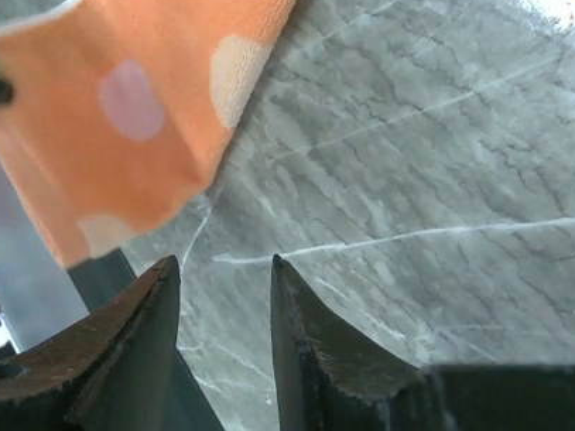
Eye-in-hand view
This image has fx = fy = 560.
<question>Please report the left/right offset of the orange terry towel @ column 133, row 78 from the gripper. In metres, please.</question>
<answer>left 0.049 metres</answer>
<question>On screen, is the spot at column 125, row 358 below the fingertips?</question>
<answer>yes</answer>
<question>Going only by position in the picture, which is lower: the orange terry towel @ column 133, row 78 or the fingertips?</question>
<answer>the fingertips</answer>
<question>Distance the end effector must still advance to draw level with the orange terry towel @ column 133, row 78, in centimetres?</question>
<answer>about 13.6 centimetres</answer>
